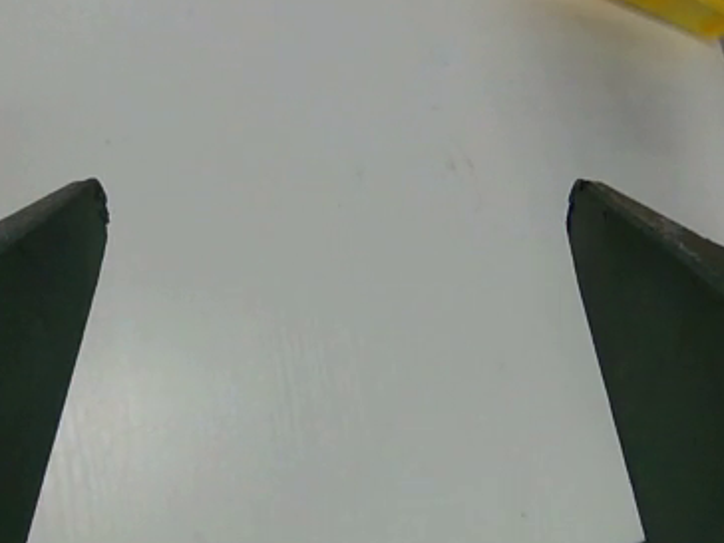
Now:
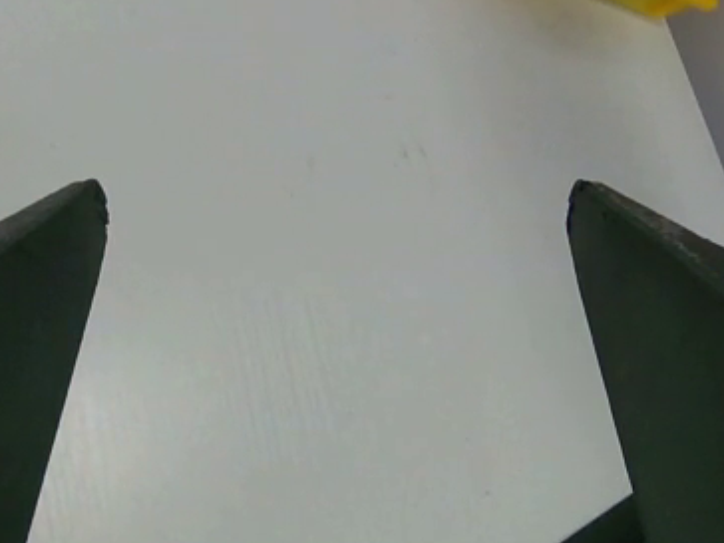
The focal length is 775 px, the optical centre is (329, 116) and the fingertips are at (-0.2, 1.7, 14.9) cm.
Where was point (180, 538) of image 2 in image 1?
[213, 541]
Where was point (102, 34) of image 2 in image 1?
[152, 31]
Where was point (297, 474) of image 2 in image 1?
[329, 484]
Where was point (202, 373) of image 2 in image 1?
[239, 379]
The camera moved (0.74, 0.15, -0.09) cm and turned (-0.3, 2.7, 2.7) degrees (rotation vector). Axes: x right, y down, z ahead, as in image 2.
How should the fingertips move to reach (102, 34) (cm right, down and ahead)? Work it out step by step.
Match in image 1: (152, 31)
Lens distortion: small
Without the rotation = (152, 31) rotated by (0.3, -2.7, -2.7) degrees = (109, 35)
Disparity in x = 109 - 102 = 7 px, too small to triangulate
Estimated depth ~ 35.6 cm
Right of the camera = (x - centre x) * depth / focal length = (102 - 329) * 35.6 / 775 = -10.4 cm
Down from the camera = (y - centre y) * depth / focal length = (34 - 116) * 35.6 / 775 = -3.8 cm
From the fingertips = (right, down, depth) - fingertips = (-10.4, -3.8, 35.6) - (-0.2, 1.7, 14.9) = (-10.2, -5.5, 20.7) cm
Between the fingers? no
